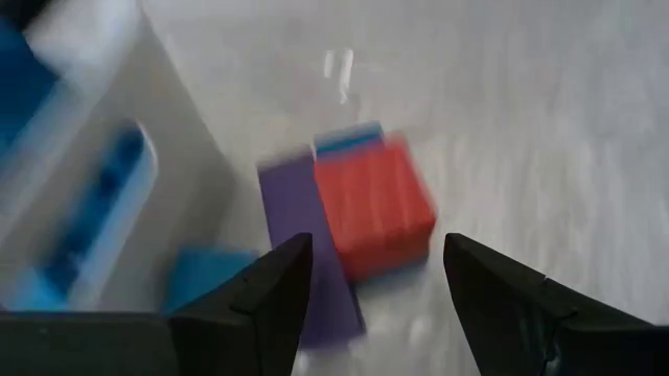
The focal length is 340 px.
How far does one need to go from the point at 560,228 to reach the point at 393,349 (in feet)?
0.267

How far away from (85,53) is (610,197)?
31.4 cm

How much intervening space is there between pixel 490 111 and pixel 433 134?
3.1 centimetres

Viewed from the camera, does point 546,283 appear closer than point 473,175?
Yes

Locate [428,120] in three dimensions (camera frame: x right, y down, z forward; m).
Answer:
(0.044, -0.035, 0.166)

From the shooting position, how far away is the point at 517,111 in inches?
6.34

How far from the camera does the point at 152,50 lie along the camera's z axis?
0.305 feet

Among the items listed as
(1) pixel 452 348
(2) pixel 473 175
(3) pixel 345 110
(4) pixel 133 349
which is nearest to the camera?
(4) pixel 133 349

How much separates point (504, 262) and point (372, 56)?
0.476 ft

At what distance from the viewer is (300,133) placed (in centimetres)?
17.2

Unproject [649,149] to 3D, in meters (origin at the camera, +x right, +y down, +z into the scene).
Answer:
(0.133, -0.018, 0.143)

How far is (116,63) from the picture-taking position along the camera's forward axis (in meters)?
0.084

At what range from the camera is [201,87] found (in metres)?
0.198

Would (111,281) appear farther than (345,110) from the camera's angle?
No

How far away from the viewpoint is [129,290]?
96 mm

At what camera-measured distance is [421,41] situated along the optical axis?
0.629 feet

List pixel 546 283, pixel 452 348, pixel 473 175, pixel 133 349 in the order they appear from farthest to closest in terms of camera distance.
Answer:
pixel 473 175 → pixel 452 348 → pixel 546 283 → pixel 133 349

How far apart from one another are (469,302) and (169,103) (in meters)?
0.104

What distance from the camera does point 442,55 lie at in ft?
0.603

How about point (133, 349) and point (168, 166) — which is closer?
point (133, 349)

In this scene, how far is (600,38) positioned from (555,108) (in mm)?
56

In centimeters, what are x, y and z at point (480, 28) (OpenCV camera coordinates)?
(8.1, -9.2, 19.0)

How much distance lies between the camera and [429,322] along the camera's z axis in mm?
124
